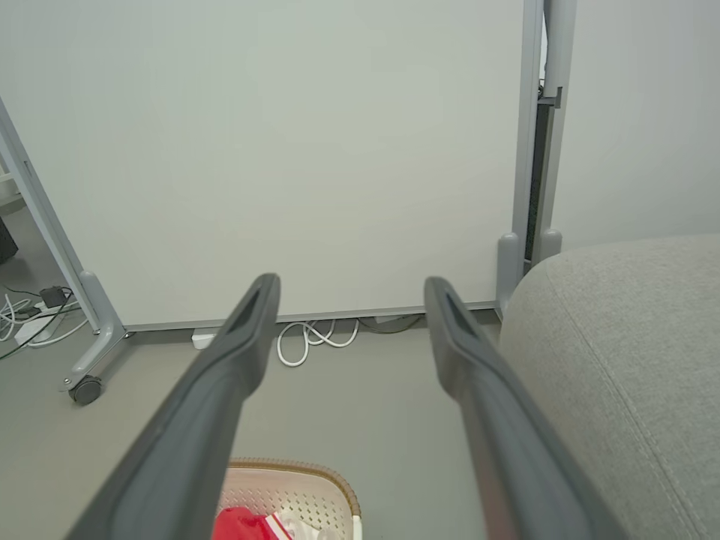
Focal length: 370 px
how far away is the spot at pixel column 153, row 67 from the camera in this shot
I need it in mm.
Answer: 621 mm
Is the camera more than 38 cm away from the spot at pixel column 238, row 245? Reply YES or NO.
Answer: YES
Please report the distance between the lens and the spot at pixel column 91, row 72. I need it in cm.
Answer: 63.1 cm
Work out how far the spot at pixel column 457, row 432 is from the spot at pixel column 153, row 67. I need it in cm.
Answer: 82.6 cm
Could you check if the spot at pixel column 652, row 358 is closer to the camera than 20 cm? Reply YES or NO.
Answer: NO
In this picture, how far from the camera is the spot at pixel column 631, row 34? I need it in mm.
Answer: 547 mm
